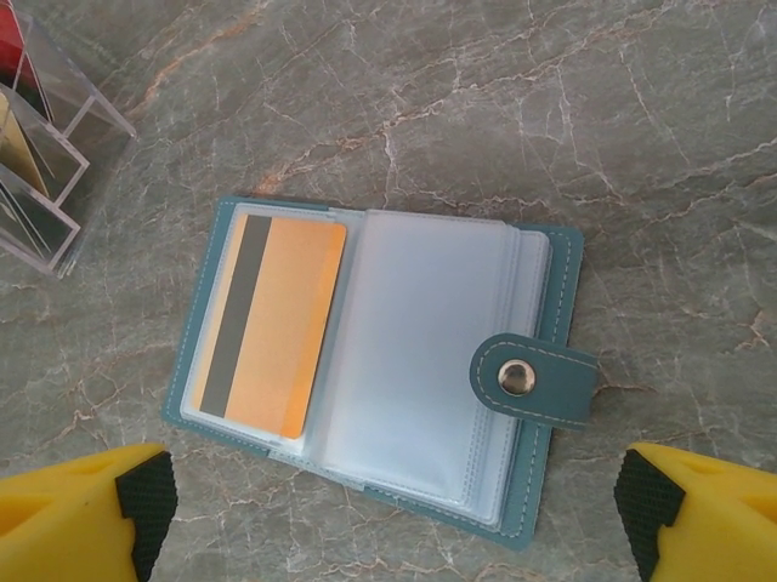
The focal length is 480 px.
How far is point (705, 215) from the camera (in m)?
0.15
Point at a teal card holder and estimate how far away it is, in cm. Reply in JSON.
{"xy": [529, 381], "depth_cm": 12.7}
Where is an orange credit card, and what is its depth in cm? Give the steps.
Pixel: (271, 300)
Opposite edges: (242, 423), (289, 219)
Size in the image = sqrt((289 - 242)^2 + (423 - 219)^2) = 209 px
Actual size: about 8.5 cm
Distance = focal length * actual size / size in the image = 480 * 8.5 / 209 = 19.5 cm
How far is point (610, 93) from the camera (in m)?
0.17
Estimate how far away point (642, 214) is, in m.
0.15
